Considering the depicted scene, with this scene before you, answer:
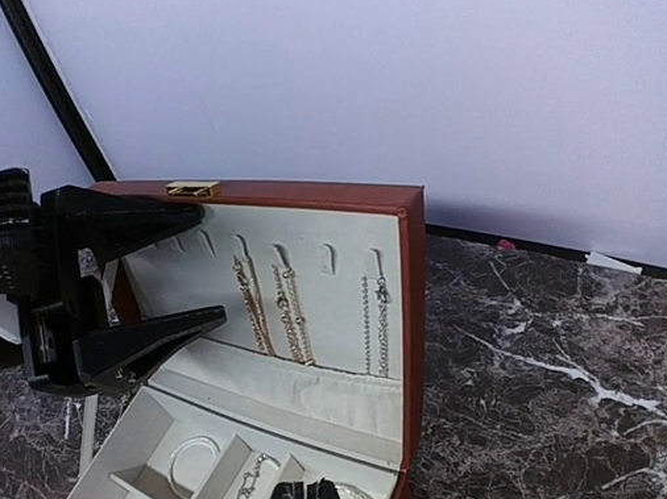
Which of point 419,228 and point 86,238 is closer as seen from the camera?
point 419,228

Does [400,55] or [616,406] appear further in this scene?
[400,55]

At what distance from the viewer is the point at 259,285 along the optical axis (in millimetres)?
258

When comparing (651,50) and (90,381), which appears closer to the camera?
(90,381)

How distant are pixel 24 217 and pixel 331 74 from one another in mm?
381

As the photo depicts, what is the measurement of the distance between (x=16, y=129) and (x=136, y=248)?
0.62 m

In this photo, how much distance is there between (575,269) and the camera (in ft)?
1.35

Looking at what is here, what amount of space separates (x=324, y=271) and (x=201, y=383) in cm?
17.1

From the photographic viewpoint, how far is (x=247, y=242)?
246mm

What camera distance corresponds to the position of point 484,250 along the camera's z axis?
45.9 centimetres

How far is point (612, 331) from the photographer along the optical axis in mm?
350

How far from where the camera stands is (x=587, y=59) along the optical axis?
0.32 m

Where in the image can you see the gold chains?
(281, 302)

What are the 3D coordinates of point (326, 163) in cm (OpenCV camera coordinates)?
(-0.8, -10.4, 54.6)

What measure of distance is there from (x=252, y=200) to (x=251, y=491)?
0.24 m

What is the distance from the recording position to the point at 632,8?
0.27 metres

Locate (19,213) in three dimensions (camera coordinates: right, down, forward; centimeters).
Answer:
(-10.8, -1.4, 12.9)

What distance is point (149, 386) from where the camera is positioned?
0.35 metres
